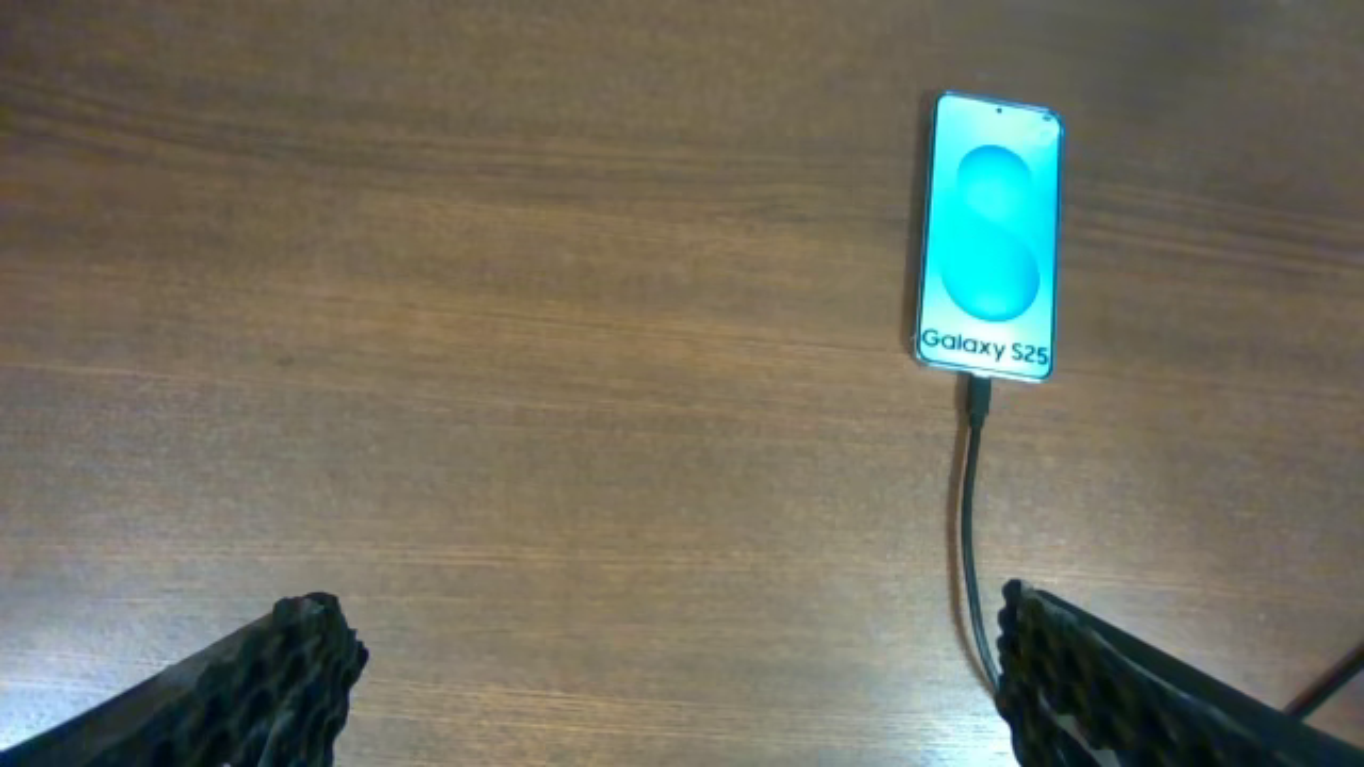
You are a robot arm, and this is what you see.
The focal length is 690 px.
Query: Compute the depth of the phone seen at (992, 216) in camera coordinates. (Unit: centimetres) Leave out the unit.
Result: 34.7
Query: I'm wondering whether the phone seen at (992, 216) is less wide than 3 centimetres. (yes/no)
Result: No
